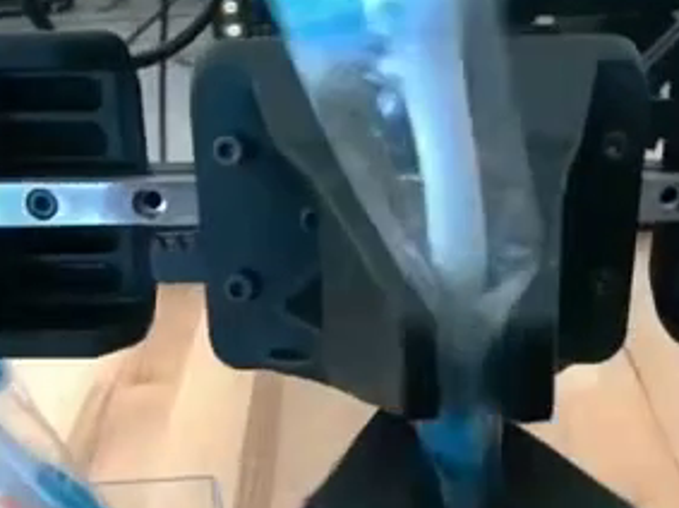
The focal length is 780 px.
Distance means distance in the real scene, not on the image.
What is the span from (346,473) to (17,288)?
122mm

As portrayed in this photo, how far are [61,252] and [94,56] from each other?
0.147 ft

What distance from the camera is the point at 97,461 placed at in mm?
513

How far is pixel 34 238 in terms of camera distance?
0.575 feet

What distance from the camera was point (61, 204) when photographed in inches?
6.59

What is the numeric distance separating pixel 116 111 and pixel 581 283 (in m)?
0.105

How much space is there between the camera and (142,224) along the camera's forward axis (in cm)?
17.2

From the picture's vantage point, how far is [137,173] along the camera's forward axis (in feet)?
0.558

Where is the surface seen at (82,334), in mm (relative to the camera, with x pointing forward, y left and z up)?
(178, 58, -18)

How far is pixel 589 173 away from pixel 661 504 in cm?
35.5

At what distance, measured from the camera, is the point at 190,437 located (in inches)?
20.92

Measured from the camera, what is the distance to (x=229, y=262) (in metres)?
0.163

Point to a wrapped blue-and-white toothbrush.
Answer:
(445, 456)

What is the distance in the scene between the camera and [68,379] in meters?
0.609

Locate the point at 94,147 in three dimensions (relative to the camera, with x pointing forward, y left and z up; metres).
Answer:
(0.171, 0.052, 0.023)
